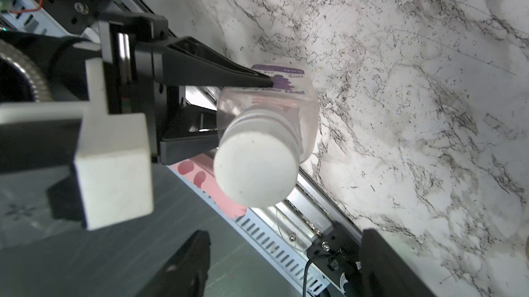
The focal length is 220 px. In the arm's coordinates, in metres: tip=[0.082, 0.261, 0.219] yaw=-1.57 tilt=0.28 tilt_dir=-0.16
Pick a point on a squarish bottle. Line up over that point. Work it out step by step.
Squarish bottle: at (267, 119)
Going straight down, the gripper lands at: (283, 127)
Error right in the picture ≈ -0.011 m
Error up in the picture ≈ 0.048 m
Picture right, in the arm's axes = (cos(yaw), sin(yaw)) = (cos(-1.57), sin(-1.57)) = (0.001, -1.000)
Picture up, in the arm's axes = (-sin(yaw), cos(yaw)) = (1.000, 0.001)
Move = error right × picture right + error up × picture up = -0.011 × (0.001, -1.000) + 0.048 × (1.000, 0.001) = (0.048, 0.011) m
Goal = tip + move = (0.082, 0.261) + (0.048, 0.011) = (0.130, 0.272) m
Distance to move = √(0.048² + 0.011²) = 0.049 m
Already lined up (within 0.02 m)? 0.049 ≥ 0.02, so no
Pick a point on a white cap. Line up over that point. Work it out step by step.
White cap: at (255, 164)
Going straight down, the gripper lands at: (283, 127)
Error right in the picture ≈ -0.016 m
Error up in the picture ≈ 0.028 m (measured in the arm's xy plane; from this camera angle, the point appears below the landing spot)
Picture right, in the arm's axes = (cos(yaw), sin(yaw)) = (cos(-1.57), sin(-1.57)) = (0.001, -1.000)
Picture up, in the arm's axes = (-sin(yaw), cos(yaw)) = (1.000, 0.001)
Move = error right × picture right + error up × picture up = -0.016 × (0.001, -1.000) + 0.028 × (1.000, 0.001) = (0.028, 0.016) m
Goal = tip + move = (0.082, 0.261) + (0.028, 0.016) = (0.110, 0.277) m
Distance to move = √(0.028² + 0.016²) = 0.032 m
Already lined up (within 0.02 m)? 0.032 ≥ 0.02, so no
